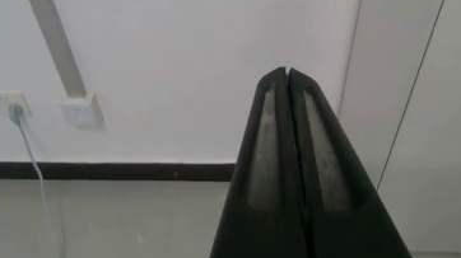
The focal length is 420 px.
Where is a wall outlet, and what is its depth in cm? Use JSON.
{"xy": [80, 108], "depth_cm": 74.2}
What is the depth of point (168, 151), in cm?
85.5
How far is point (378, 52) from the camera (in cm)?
54.3
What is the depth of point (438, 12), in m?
0.375
